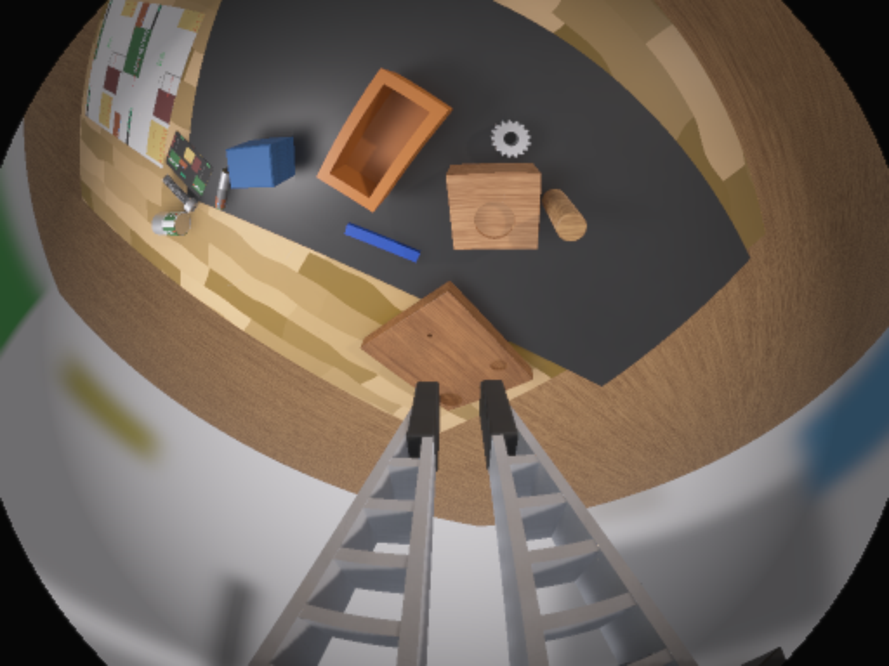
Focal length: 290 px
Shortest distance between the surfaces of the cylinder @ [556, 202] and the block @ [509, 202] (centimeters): 0.9 centimetres
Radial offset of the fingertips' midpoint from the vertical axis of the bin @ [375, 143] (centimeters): 10.1 centimetres
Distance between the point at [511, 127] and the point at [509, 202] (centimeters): 6.2 centimetres
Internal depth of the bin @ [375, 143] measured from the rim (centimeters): 3.3 centimetres
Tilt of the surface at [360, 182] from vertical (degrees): 4 degrees
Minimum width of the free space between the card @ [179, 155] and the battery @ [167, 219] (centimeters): 3.4 centimetres
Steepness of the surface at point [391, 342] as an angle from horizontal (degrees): 1 degree
